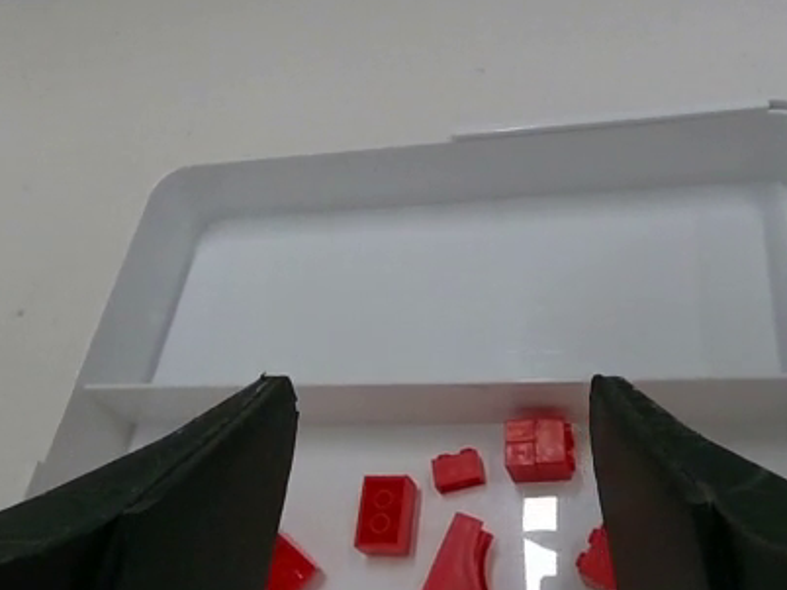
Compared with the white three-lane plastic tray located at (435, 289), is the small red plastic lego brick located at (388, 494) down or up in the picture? down
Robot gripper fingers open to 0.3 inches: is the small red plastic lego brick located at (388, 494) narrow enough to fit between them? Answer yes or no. no
